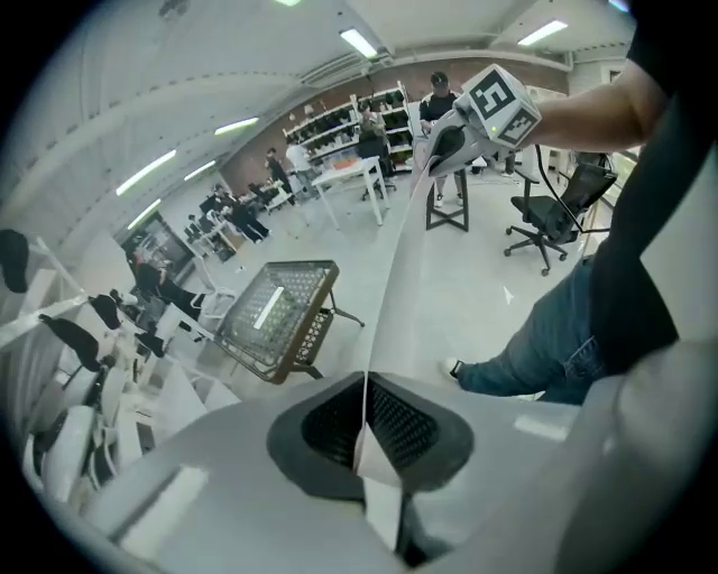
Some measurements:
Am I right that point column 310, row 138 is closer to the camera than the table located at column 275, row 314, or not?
no
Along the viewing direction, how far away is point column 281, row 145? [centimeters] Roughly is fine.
320 centimeters
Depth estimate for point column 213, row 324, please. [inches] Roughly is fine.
48 inches
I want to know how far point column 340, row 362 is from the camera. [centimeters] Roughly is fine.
121 centimeters
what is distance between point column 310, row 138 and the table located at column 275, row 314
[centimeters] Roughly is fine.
411 centimeters
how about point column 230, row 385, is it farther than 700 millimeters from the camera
yes
